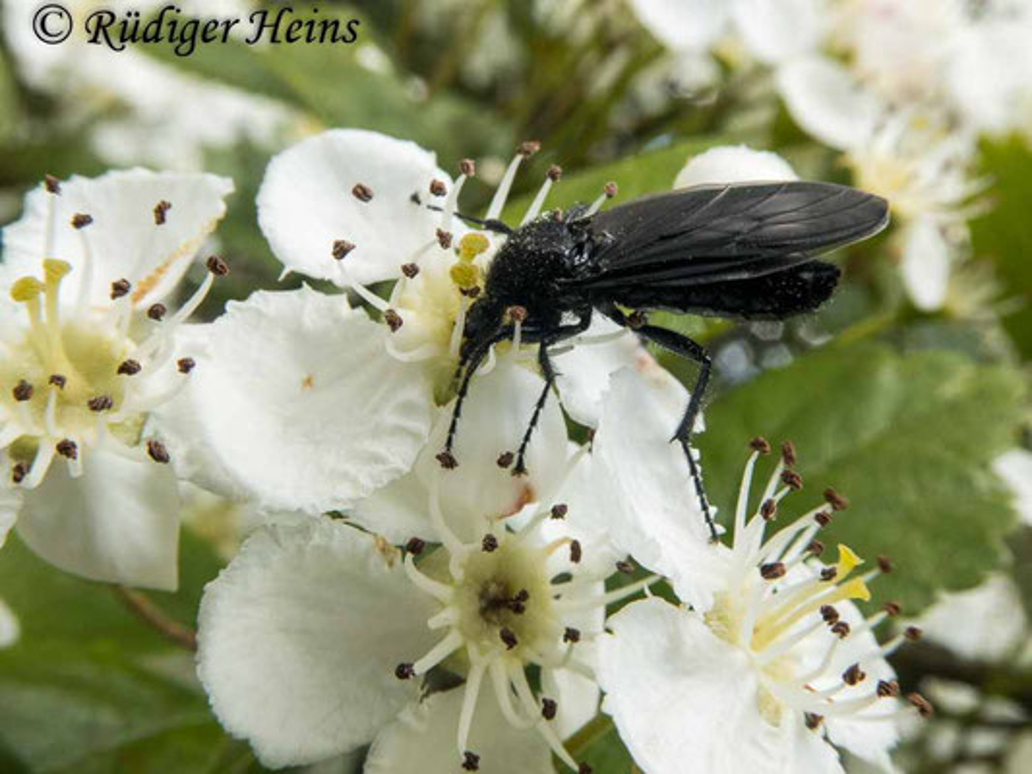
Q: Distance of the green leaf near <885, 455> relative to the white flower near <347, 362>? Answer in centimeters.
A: about 2.1 centimeters
